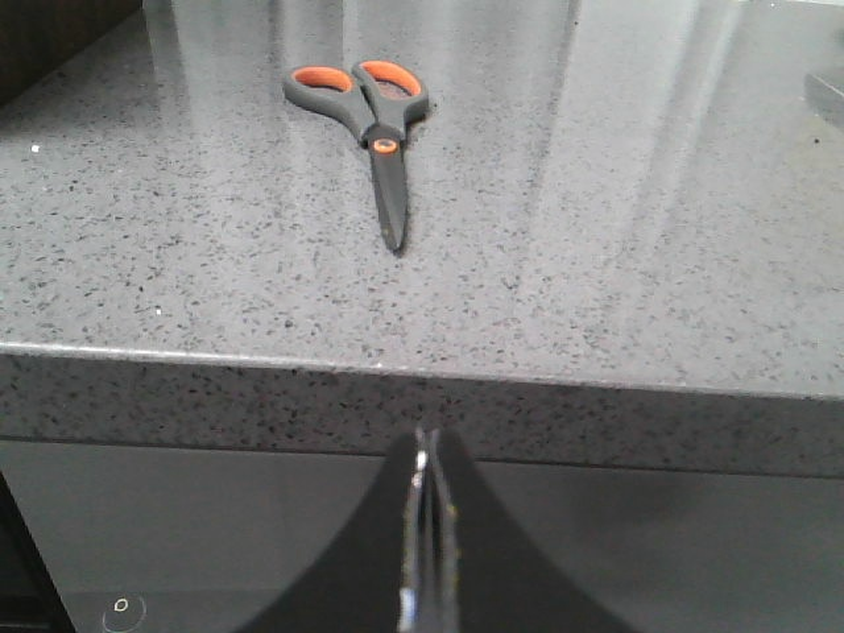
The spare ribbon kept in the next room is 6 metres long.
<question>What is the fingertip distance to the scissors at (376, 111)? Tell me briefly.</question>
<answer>Distance is 0.260m.</answer>
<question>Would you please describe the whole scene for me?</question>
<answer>A pair of grey and orange scissors lies on a speckled grey countertop, with the blades pointing towards the camera. A dark object is partly visible at the upper left, and a grey item is just in view at the right edge. Below the counter's front edge are smooth grey surfaces, with a blurry dark shape at the bottom centre that is probably part of the gripper.</answer>
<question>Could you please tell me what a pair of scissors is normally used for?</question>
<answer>Scissors are normally used for cutting things such as paper, string or fabric.</answer>
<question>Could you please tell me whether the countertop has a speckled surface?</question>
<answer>Yes, the countertop has a speckled surface.</answer>
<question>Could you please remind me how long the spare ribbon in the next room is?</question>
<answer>It is 6 metres long.</answer>
